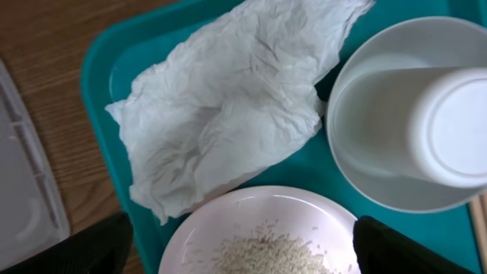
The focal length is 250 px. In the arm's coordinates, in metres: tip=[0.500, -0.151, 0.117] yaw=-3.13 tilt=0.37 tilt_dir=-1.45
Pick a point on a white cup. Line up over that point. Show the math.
White cup: pixel (412, 110)
Where the gripper would land: (247, 173)
Offset right in the picture ≈ 0.078 m
Offset up in the picture ≈ 0.045 m
Picture right, in the arm's axes = (cos(yaw), sin(yaw)) = (cos(-3.13), sin(-3.13)) = (-1.000, -0.012)
Picture up, in the arm's axes = (-sin(yaw), cos(yaw)) = (0.012, -1.000)
Move = offset right × picture right + offset up × picture up = 0.078 × (-1.000, -0.012) + 0.045 × (0.012, -1.000) = (-0.077, -0.046) m
Goal = tip + move = (0.500, -0.151) + (-0.077, -0.046) = (0.423, -0.197) m
Length of the move = √((-0.077)² + (-0.046)²) = 0.090 m
Lined up before moving (within 0.02 m)? 0.090 ≥ 0.02, so no
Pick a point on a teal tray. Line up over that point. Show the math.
Teal tray: pixel (134, 45)
Where the gripper would land: (247, 173)
Offset right in the picture ≈ -0.094 m
Offset up in the picture ≈ 0.098 m
Picture right, in the arm's axes = (cos(yaw), sin(yaw)) = (cos(-3.13), sin(-3.13)) = (-1.000, -0.012)
Picture up, in the arm's axes = (-sin(yaw), cos(yaw)) = (0.012, -1.000)
Move = offset right × picture right + offset up × picture up = -0.094 × (-1.000, -0.012) + 0.098 × (0.012, -1.000) = (0.095, -0.097) m
Goal = tip + move = (0.500, -0.151) + (0.095, -0.097) = (0.595, -0.248) m
Length of the move = √(0.095² + (-0.097)²) = 0.136 m
Lined up before moving (within 0.02 m)? 0.136 ≥ 0.02, so no
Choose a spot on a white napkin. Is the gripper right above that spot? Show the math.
White napkin: pixel (217, 115)
Where the gripper would land: (247, 173)
Offset right in the picture ≈ -0.021 m
Offset up in the picture ≈ 0.042 m
Picture right, in the arm's axes = (cos(yaw), sin(yaw)) = (cos(-3.13), sin(-3.13)) = (-1.000, -0.012)
Picture up, in the arm's axes = (-sin(yaw), cos(yaw)) = (0.012, -1.000)
Move = offset right × picture right + offset up × picture up = -0.021 × (-1.000, -0.012) + 0.042 × (0.012, -1.000) = (0.022, -0.042) m
Goal = tip + move = (0.500, -0.151) + (0.022, -0.042) = (0.522, -0.193) m
Length of the move = √(0.022² + (-0.042)²) = 0.047 m
Lined up (within 0.02 m)? 0.047 ≥ 0.02, so no
